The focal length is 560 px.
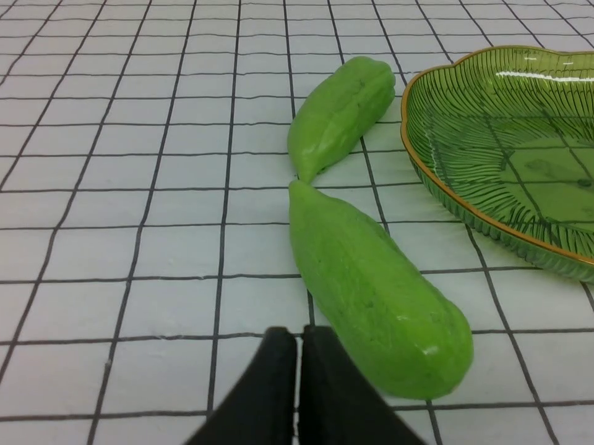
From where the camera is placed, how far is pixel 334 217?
274 mm

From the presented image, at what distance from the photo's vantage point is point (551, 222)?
342 millimetres

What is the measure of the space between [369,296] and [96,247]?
16.7cm

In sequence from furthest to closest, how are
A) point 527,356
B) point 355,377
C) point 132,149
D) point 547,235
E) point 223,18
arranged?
point 223,18 → point 132,149 → point 547,235 → point 527,356 → point 355,377

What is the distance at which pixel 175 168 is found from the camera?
37.6 cm

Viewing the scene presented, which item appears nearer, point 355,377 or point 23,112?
point 355,377

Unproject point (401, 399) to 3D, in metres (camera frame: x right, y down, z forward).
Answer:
(0.047, 0.080, 0.251)

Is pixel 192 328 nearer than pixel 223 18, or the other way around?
pixel 192 328

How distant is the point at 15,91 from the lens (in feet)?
1.459

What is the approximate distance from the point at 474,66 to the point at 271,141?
163 mm

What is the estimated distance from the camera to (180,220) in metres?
0.337

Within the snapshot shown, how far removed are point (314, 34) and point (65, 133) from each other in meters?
0.263

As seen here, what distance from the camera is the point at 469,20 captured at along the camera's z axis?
591 mm

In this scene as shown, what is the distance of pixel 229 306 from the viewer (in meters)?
0.288

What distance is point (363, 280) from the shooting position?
0.244 metres

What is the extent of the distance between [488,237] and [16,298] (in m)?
0.262

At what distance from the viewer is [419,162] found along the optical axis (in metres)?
0.316

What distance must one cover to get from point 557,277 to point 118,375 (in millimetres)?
234

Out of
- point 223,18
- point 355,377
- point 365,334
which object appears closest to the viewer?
point 355,377

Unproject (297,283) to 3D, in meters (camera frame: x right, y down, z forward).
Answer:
(0.000, 0.033, 0.301)

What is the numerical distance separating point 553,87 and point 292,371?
0.402 metres

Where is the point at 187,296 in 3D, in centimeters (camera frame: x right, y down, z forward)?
(-5.8, 3.9, 29.2)

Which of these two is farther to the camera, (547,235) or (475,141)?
(475,141)
